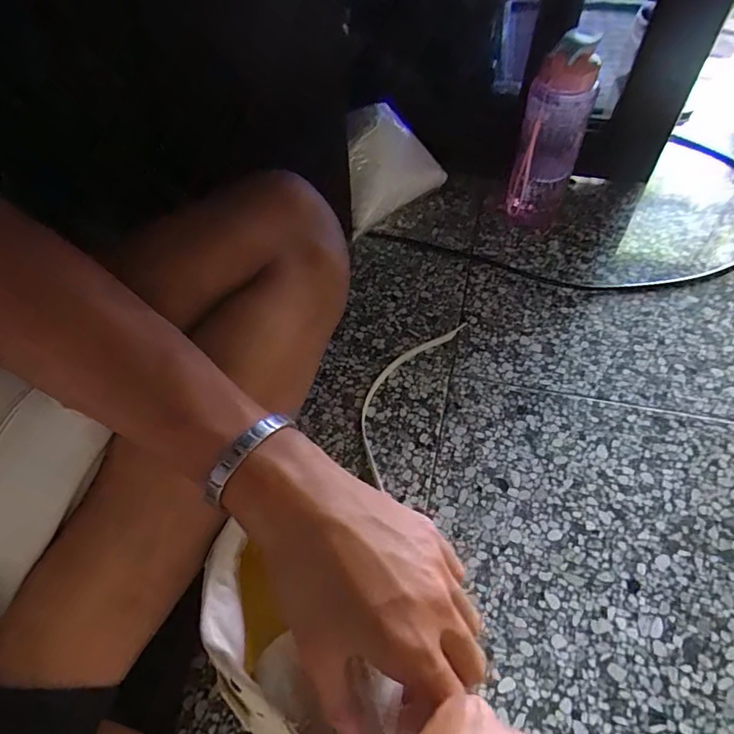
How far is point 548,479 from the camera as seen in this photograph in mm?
433

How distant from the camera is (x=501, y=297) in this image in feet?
1.827

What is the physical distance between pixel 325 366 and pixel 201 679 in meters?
0.283

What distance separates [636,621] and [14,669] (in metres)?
0.403

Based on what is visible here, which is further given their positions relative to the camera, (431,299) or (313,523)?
(431,299)

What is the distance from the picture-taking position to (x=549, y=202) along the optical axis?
0.605m

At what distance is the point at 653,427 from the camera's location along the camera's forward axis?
0.458 meters

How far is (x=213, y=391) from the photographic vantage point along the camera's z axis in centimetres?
25.9

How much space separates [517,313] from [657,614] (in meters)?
0.303

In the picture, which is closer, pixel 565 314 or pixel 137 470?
pixel 137 470

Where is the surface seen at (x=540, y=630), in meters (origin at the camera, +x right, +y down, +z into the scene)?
(0.128, 0.194, 0.367)

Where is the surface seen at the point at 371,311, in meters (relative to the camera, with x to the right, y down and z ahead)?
(0.005, -0.062, 0.555)

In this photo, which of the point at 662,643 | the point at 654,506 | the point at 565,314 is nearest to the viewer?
the point at 662,643

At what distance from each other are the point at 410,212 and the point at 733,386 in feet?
1.342

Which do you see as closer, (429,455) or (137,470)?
(137,470)

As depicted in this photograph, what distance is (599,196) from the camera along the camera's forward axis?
2.108 ft

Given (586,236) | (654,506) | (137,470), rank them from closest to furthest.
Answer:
(137,470), (654,506), (586,236)

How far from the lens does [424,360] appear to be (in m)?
0.514

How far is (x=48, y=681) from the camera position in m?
0.269

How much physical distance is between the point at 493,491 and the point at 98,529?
0.985ft

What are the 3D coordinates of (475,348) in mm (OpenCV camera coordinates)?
(112, -19, 517)

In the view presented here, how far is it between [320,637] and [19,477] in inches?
8.15

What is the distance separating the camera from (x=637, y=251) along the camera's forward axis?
58.7cm
